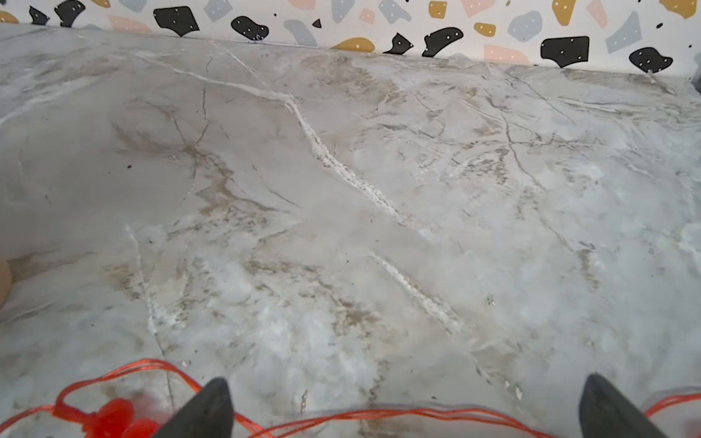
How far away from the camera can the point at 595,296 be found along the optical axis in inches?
8.32

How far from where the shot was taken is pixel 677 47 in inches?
15.35

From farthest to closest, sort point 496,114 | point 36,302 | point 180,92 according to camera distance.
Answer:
point 180,92
point 496,114
point 36,302

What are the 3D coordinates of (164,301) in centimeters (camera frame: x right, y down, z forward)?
(-9.8, 4.0, 23.8)

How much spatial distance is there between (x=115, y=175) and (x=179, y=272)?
0.381 ft

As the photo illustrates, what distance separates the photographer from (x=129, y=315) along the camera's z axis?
0.766ft

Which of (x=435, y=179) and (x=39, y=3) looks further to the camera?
(x=39, y=3)

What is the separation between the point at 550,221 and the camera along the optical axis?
25.1 cm

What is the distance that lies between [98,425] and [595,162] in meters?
0.338

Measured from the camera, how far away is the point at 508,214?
258 mm

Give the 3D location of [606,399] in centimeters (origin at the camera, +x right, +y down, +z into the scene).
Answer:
(5.5, 3.6, 8.2)

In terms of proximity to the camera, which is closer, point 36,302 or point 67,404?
point 67,404

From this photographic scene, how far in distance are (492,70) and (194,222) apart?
1.063 ft

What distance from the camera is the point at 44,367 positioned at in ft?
0.717

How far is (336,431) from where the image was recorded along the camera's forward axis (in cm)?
18.3

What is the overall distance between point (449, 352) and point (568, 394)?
57 mm

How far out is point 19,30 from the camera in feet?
1.721
